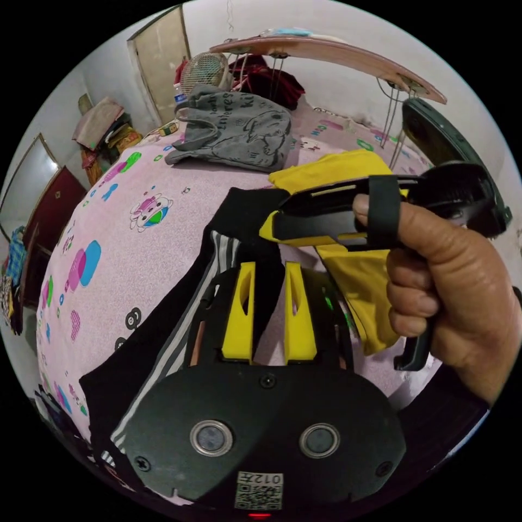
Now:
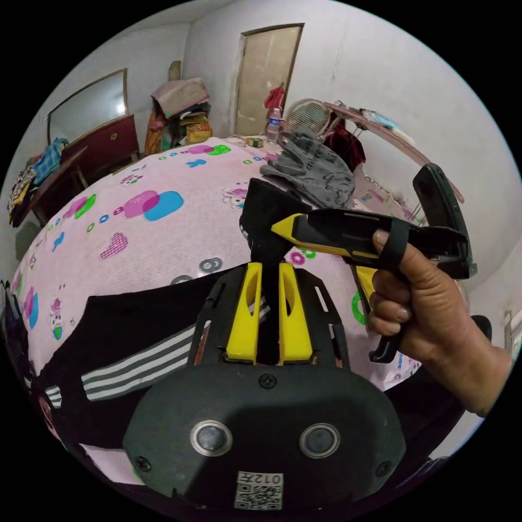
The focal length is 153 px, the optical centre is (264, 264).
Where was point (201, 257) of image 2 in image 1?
[124, 312]
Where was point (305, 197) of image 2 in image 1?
[225, 166]
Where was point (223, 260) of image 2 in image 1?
[141, 309]
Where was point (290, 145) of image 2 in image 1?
[192, 113]
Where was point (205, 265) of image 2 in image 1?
[129, 321]
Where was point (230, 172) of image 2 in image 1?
[138, 183]
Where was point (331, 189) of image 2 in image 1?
[254, 139]
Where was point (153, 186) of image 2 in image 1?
[81, 242]
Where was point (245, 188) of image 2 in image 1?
[151, 196]
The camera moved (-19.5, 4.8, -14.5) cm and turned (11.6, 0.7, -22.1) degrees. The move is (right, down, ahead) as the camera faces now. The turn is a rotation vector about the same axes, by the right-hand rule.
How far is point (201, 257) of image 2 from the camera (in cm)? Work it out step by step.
Same point in image 1: (124, 312)
Lens distortion: too large to triangulate
Depth ≈ 38.6 cm
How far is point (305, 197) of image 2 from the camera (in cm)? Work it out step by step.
Same point in image 1: (225, 166)
Lens distortion: too large to triangulate
Depth ≈ 61.5 cm
